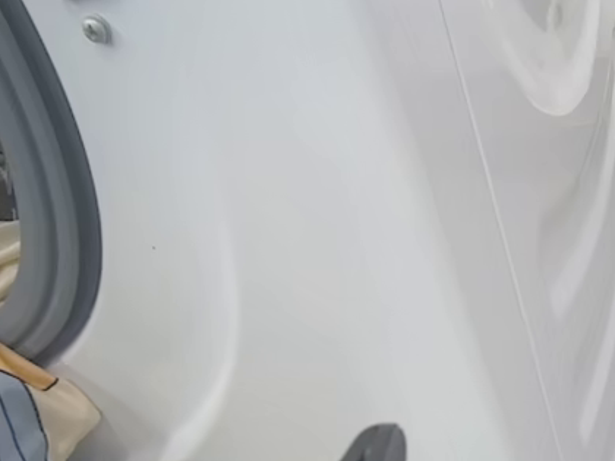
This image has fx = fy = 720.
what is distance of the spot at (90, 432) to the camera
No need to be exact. 39 cm.
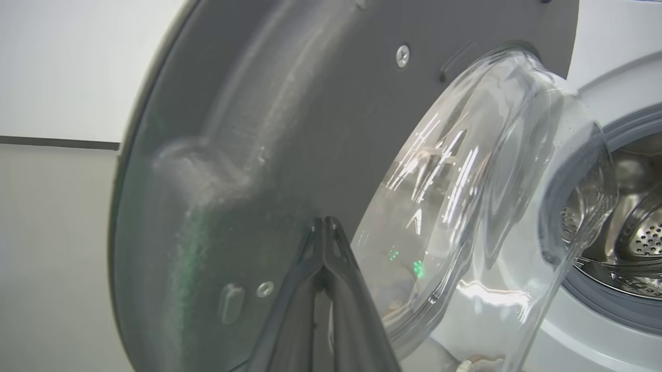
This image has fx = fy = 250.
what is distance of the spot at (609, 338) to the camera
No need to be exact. 36 cm.
